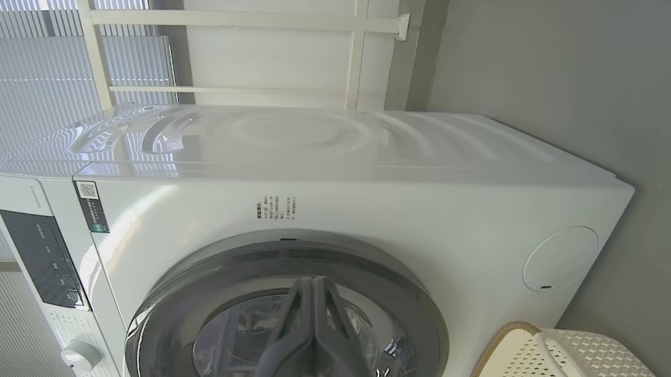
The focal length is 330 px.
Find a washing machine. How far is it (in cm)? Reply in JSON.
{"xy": [171, 207], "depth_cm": 36.6}
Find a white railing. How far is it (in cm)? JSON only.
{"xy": [359, 24], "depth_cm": 89.3}
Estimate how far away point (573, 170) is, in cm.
41.0
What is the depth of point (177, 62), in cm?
96.6
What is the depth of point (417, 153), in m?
0.443
